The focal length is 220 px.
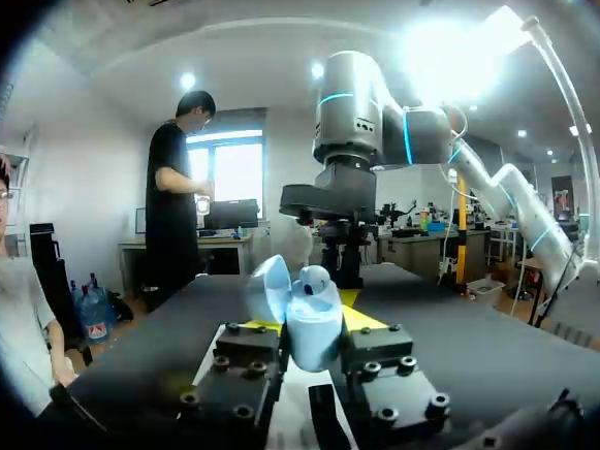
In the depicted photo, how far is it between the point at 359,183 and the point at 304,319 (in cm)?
19.4

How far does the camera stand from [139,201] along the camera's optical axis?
2452 mm

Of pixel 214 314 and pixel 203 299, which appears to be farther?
pixel 203 299

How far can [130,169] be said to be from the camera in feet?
7.35

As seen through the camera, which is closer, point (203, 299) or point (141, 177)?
point (203, 299)

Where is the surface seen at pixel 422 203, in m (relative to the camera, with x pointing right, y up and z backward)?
(1.781, 0.312, -2.794)

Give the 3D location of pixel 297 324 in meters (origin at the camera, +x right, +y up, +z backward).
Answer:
(-0.001, -0.045, -0.091)

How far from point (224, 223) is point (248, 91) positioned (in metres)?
1.63

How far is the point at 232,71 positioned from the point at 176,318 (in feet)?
7.91

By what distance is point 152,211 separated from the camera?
0.79 meters

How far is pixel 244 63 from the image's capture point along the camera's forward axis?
173.6 cm

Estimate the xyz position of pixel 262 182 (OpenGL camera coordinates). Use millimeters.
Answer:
(-484, 553, -2751)

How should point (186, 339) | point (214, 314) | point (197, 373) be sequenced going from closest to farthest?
point (197, 373)
point (186, 339)
point (214, 314)

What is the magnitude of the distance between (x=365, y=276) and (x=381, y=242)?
1278 mm

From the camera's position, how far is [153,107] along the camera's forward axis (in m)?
2.11

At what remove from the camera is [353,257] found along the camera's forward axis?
0.25 meters

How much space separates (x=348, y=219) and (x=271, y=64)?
2.32 m

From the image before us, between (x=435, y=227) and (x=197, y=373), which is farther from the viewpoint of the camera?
(x=435, y=227)

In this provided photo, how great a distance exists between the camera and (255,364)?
0.07 meters

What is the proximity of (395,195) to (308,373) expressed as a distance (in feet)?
9.66

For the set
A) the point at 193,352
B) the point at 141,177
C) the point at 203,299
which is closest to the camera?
the point at 193,352

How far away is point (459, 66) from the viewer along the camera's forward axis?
4.485 ft

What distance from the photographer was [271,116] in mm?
2729
